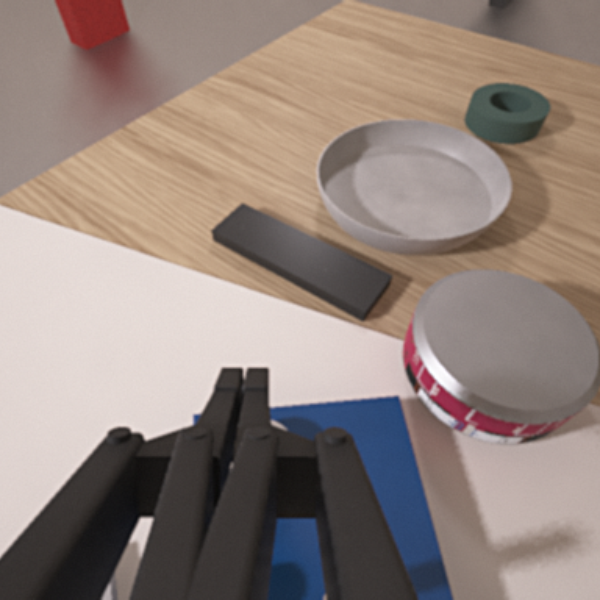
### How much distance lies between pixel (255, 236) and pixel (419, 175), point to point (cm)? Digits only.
14

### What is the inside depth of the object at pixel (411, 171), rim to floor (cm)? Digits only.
2

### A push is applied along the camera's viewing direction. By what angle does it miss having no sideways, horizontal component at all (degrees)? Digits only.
37

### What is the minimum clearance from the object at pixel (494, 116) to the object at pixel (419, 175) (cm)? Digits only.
4

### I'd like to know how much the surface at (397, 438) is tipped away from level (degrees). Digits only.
0

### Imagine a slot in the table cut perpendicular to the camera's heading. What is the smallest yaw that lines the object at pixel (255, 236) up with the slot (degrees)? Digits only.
35

